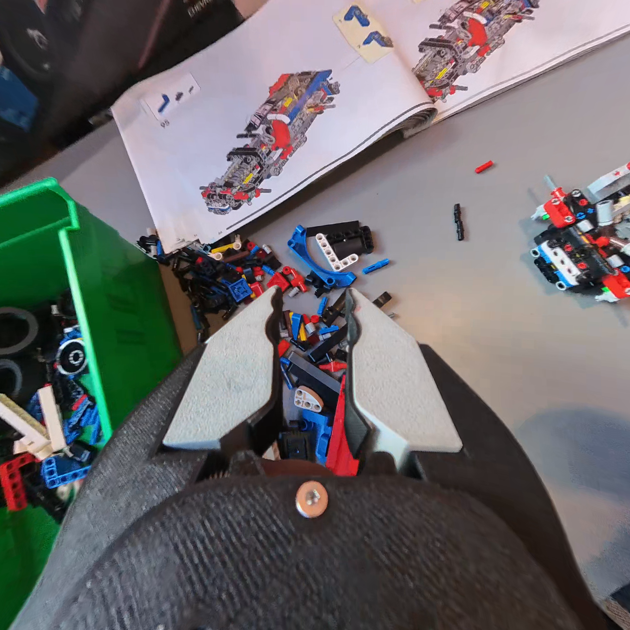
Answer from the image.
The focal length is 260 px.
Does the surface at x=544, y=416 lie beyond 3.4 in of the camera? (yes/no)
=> Yes
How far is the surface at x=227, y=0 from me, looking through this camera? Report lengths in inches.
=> 11.6 in
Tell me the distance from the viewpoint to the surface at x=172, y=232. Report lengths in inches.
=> 10.0 in
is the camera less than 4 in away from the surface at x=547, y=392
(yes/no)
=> No
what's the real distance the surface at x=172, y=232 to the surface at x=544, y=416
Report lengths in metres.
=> 0.355 m
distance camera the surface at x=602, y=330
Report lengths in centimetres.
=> 20.9 cm
